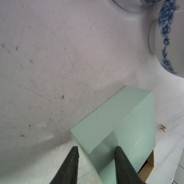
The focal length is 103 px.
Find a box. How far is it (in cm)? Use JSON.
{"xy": [116, 114], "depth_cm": 9.8}
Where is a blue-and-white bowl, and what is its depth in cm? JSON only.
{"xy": [180, 40], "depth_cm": 9.8}
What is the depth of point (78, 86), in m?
0.097
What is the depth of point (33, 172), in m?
0.091
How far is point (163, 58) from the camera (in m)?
0.124
